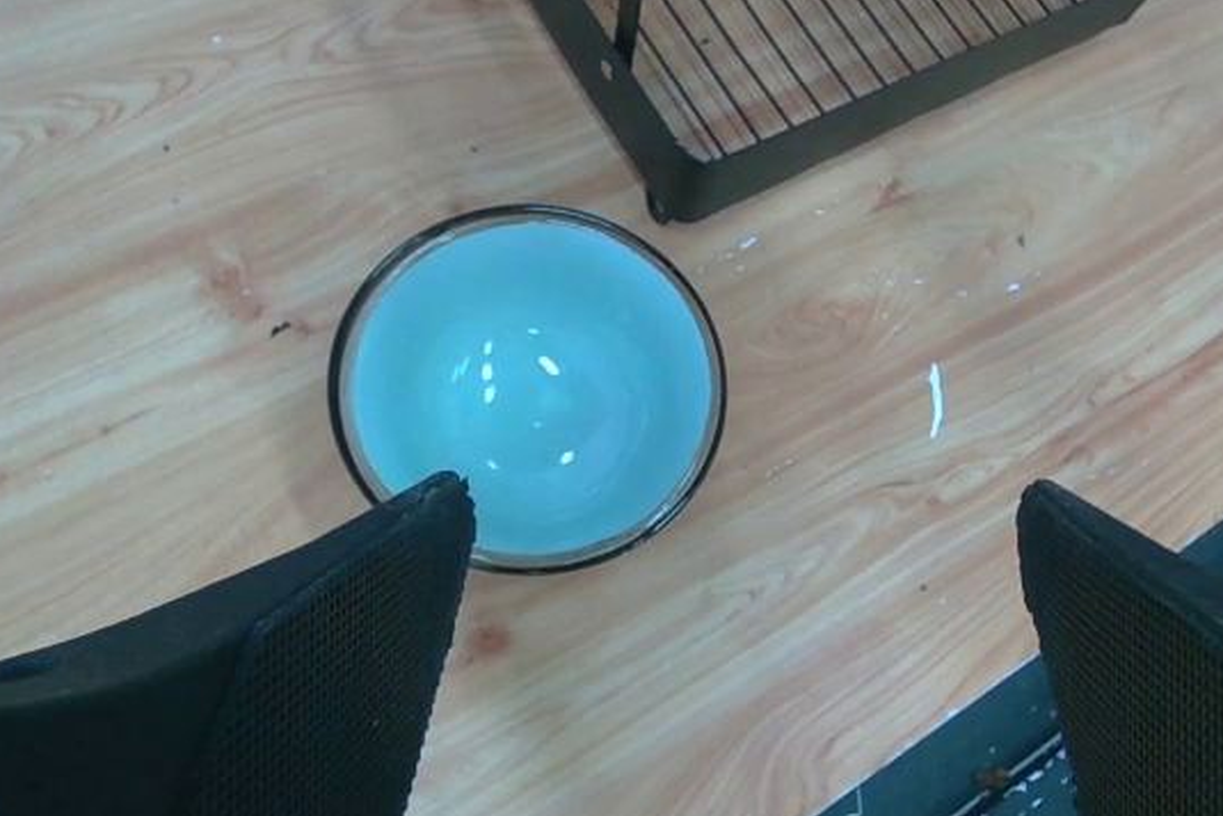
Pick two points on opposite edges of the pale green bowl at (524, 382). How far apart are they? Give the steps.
True size ≈ 12.7 cm
Opposite edges: (365, 282), (697, 489)
Size in the image = sqrt((697 - 365)^2 + (489 - 282)^2) = 391 px
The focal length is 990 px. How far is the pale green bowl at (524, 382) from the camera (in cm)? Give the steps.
Depth = focal length * true size / size in the image = 990 * 12.7 / 391 = 32.2 cm
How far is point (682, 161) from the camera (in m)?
0.376
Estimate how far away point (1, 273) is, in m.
0.367
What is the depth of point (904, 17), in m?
0.500
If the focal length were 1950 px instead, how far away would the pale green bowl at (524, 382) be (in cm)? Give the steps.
Depth = focal length * true size / size in the image = 1950 * 12.7 / 391 = 63.3 cm
